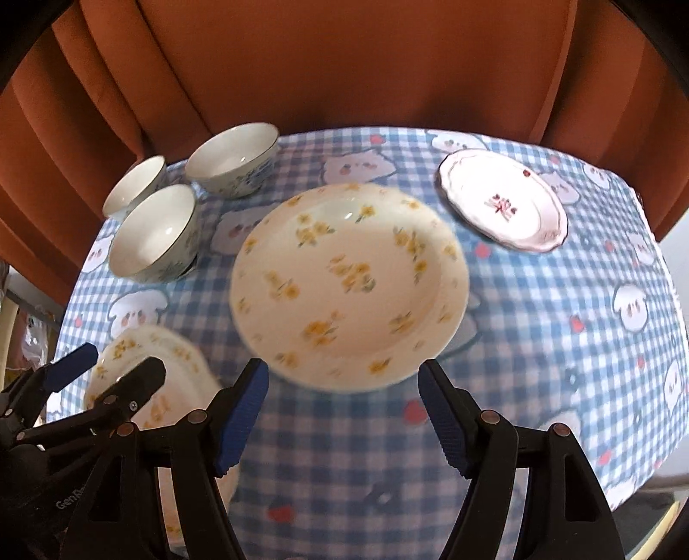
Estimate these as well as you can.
How much depth separates the spot at pixel x=343, y=523 from the small pink-edged plate @ x=502, y=200? (Unit: cm) Format: JSON
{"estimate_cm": 13}
In terms of depth, which comes first from the camera: the spot at pixel x=367, y=186 or the spot at pixel x=186, y=239? Format: JSON
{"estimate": "spot at pixel x=186, y=239"}
Checking: how far is the round yellow-flower plate @ x=349, y=284 from my camera right now? (Unit: cm) Format: JSON
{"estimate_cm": 24}
From this vantage point, how far off is the desk @ x=538, y=366? (Unit: cm) Format: JSON
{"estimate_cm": 20}
The spot at pixel x=198, y=418 vs the spot at pixel x=372, y=343: is the first one farther from the camera? Format: JSON
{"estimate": false}
